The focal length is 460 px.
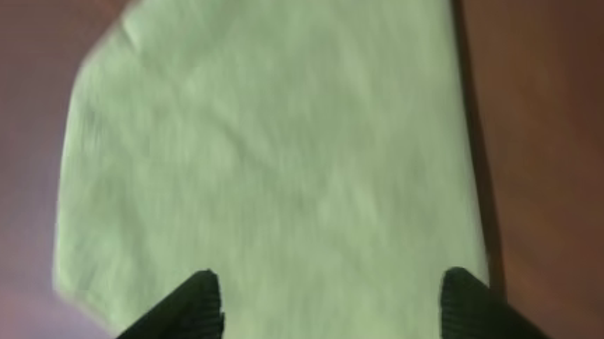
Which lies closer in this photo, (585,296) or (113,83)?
(585,296)

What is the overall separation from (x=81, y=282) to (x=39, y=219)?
50 mm

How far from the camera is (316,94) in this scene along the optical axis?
0.249m

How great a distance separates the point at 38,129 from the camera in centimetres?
29.8

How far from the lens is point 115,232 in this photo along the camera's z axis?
0.299 meters

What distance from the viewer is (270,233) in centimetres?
27.3

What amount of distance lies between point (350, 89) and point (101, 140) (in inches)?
6.27

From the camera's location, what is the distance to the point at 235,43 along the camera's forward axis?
25.4 cm

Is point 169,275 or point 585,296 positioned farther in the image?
point 169,275

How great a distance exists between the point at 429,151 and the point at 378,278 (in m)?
0.079

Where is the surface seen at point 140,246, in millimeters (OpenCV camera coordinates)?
(-102, 48, 296)

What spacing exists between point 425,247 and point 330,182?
6.4 centimetres

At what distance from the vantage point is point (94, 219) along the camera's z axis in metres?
0.301

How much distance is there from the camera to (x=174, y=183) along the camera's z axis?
281 mm

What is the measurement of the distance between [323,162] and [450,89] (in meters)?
0.079

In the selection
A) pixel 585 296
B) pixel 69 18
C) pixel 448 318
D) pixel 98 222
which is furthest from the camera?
pixel 98 222

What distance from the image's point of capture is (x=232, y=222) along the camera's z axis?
0.909 feet

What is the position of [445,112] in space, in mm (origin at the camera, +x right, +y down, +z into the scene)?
(76, -30, 234)

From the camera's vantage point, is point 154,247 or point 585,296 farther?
point 154,247

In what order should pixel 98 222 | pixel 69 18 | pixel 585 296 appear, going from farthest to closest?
pixel 98 222 → pixel 69 18 → pixel 585 296

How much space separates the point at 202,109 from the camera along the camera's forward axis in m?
0.267

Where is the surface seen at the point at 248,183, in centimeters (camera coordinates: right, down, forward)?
(-3.1, 0.8, 26.9)

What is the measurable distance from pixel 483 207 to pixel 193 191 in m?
0.167
